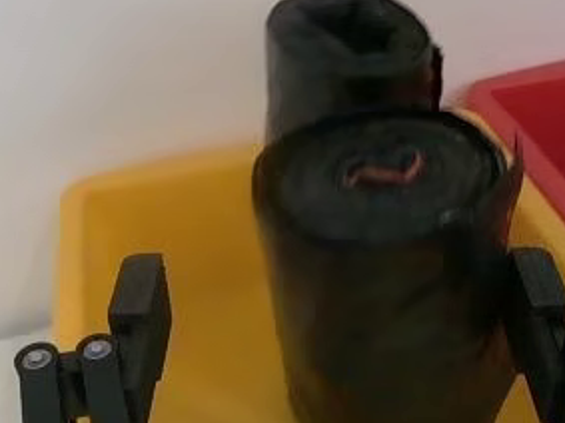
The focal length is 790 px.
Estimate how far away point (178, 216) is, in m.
0.329
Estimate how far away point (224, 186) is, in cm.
32.9
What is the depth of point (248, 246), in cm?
34.6
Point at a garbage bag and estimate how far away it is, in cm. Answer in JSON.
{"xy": [378, 250], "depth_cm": 13.4}
